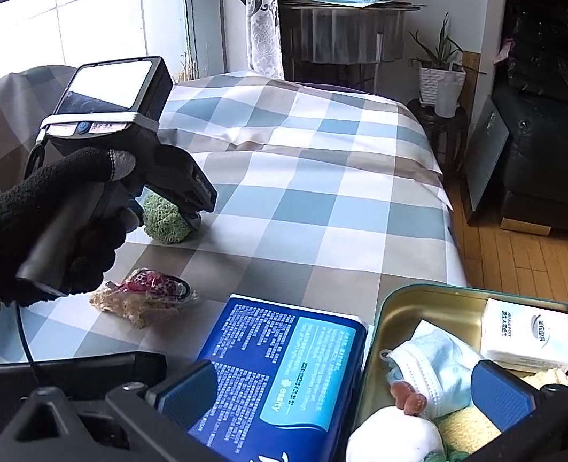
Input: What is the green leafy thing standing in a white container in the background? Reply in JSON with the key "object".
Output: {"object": "potted plant"}
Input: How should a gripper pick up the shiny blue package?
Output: Grip its sides gently, without crushing it.
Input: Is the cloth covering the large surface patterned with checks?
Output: Yes, the cloth has a checked pattern.
Input: What's the depth to the point at column 133, row 369, in centimetres? Return JSON.
Output: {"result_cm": 25.5}
Input: For my depth test, please say which of the spot located at column 469, row 430 and the spot located at column 525, row 336 is the farther object. Return JSON.
Output: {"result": "spot located at column 525, row 336"}
